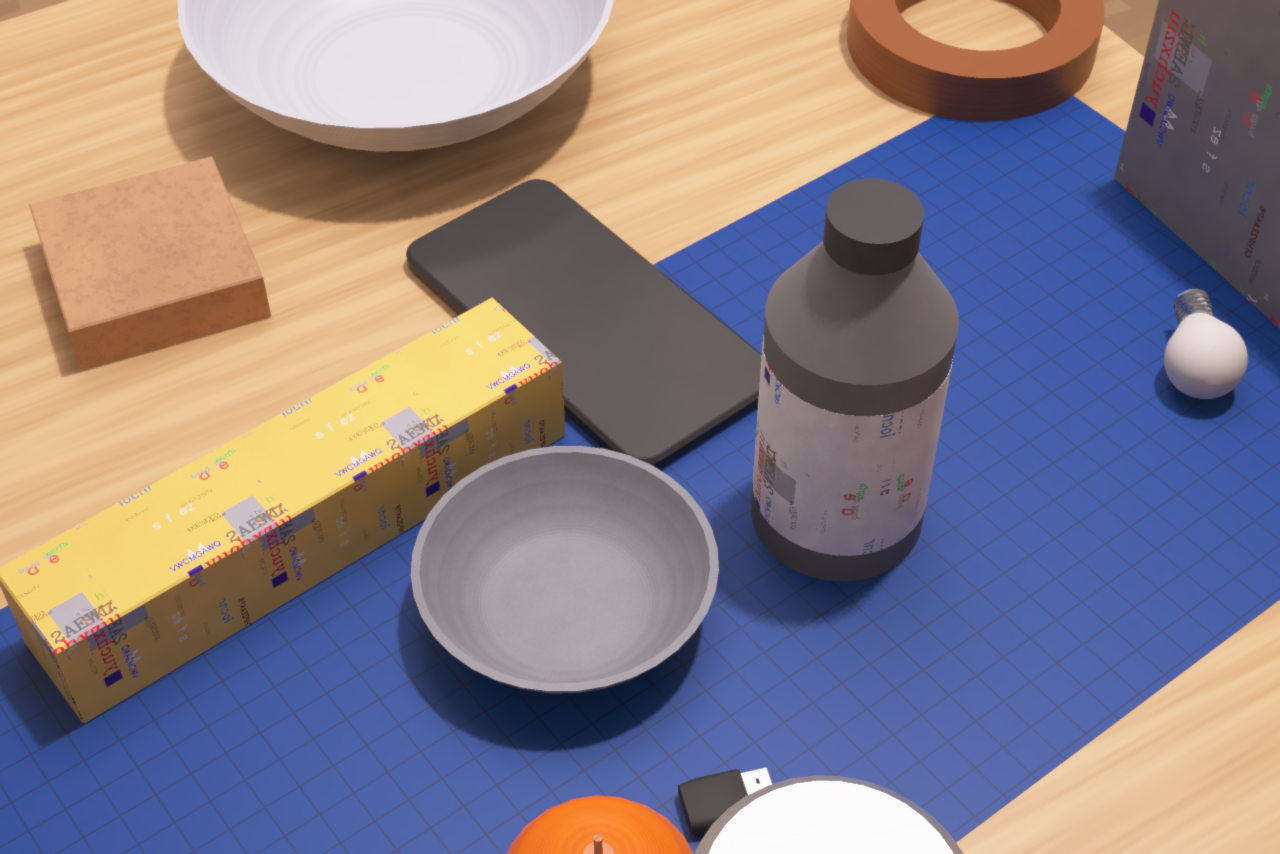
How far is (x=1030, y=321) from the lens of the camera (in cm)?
74.2

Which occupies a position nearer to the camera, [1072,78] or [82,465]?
[82,465]

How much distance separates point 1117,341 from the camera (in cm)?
73.5

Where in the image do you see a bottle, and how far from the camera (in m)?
[852, 390], 0.581 m

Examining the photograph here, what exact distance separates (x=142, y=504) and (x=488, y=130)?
0.241m

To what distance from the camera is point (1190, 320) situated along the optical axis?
708 mm

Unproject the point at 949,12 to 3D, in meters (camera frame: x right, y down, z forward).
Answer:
(0.148, -0.198, 0.880)

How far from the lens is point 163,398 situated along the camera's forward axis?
715 mm

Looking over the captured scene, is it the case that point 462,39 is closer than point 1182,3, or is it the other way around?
point 1182,3

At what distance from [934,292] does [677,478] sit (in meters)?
0.143

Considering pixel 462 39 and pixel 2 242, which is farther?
pixel 462 39

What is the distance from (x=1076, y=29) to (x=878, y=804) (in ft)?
1.551

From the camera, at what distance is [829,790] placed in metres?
0.474

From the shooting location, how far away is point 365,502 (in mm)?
644

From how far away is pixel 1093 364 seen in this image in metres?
0.726

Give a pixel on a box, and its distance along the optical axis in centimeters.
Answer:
[279, 507], 62.4 centimeters

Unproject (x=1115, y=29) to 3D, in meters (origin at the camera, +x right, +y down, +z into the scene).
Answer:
(0.612, -0.512, 2.376)

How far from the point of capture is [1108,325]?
74.1 cm

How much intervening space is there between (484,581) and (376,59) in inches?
12.11
